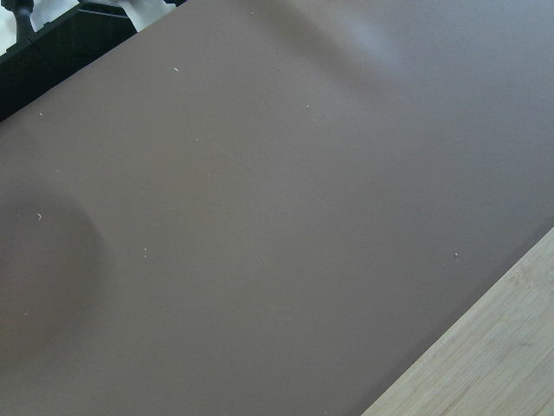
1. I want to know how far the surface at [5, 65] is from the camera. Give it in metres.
0.424 metres
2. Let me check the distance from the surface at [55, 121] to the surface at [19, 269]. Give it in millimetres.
167 millimetres
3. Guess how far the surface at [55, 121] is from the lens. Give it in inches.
17.8 inches
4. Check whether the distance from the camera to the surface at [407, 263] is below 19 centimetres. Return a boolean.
False
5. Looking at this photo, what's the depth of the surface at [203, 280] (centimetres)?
38.4 centimetres
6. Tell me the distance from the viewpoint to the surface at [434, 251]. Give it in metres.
0.377 metres
